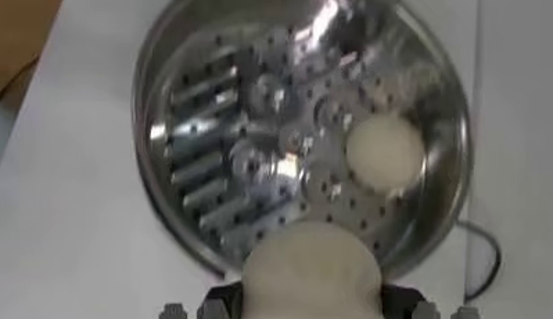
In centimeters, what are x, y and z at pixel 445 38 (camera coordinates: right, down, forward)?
(27.0, -19.3, 72.6)

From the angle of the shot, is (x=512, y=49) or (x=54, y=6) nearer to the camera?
(x=512, y=49)

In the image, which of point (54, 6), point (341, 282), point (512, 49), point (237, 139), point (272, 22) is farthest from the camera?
point (54, 6)

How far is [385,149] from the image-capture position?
1.351 feet

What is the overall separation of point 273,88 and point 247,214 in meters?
0.129

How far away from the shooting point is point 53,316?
0.475 meters

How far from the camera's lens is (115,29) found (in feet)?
1.951

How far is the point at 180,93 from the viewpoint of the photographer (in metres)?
0.432

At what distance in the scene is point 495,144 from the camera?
0.636 m

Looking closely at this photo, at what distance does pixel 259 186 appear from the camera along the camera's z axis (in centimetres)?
41.8

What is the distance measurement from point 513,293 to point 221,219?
362 mm

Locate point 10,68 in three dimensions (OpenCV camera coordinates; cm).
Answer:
(-75.2, -25.5, 131.6)

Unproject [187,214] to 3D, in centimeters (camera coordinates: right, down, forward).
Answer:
(-7.6, 4.8, 39.3)

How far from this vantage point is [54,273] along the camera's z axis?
1.604 feet

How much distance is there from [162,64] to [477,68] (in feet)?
1.730

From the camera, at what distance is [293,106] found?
1.477 feet

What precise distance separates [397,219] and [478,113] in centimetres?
34.8

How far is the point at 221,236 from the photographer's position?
0.396 m

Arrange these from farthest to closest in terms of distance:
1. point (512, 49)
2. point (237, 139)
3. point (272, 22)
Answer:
point (512, 49)
point (272, 22)
point (237, 139)

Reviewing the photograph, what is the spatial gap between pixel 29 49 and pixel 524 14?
4.197ft

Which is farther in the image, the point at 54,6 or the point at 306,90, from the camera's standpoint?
the point at 54,6

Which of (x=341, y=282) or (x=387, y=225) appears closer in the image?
(x=341, y=282)

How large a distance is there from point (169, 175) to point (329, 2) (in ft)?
0.762
